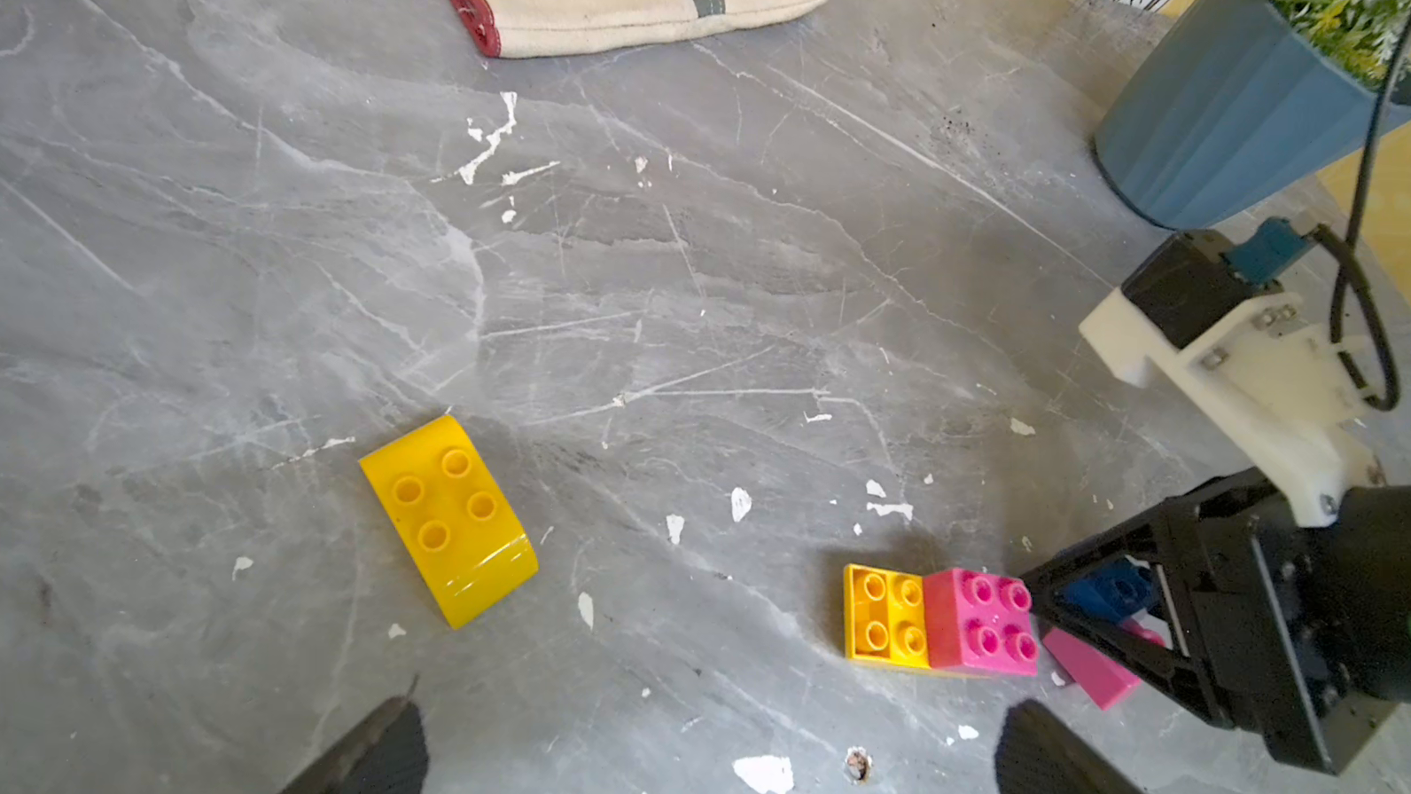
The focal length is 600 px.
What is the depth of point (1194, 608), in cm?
19.9
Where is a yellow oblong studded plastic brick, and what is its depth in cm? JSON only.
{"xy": [458, 525], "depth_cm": 19.0}
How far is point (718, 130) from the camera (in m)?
0.33
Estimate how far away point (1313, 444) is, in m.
0.19
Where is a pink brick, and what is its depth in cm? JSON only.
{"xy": [972, 606], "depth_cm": 21.1}
